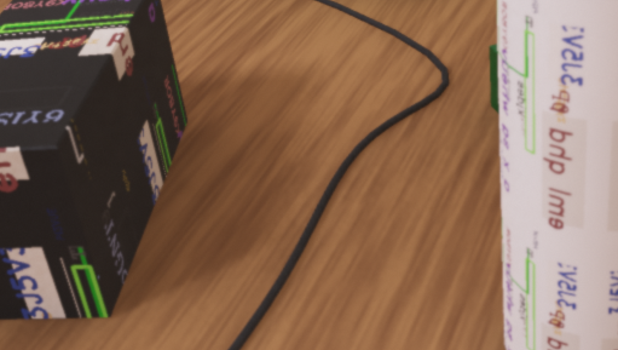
- From this vantage point, how far off is the spot at x=375, y=323 in cm?
= 31.5
- is the camera less than 8.8 centimeters away from the can at x=608, y=139
= No
- Is the camera more than 20 centimeters away from the box at x=41, y=155?
= Yes
- Which is closer to the camera if you compare the spot at x=577, y=143 and the spot at x=143, y=233?
= spot at x=577, y=143
- Is the spot at x=162, y=333 at a shallower depth than the spot at x=80, y=15?
= Yes
- What's the distance from my viewpoint to the spot at x=490, y=239 in cm?
= 34.3
- depth of the spot at x=111, y=193
Use cm.
= 33.8
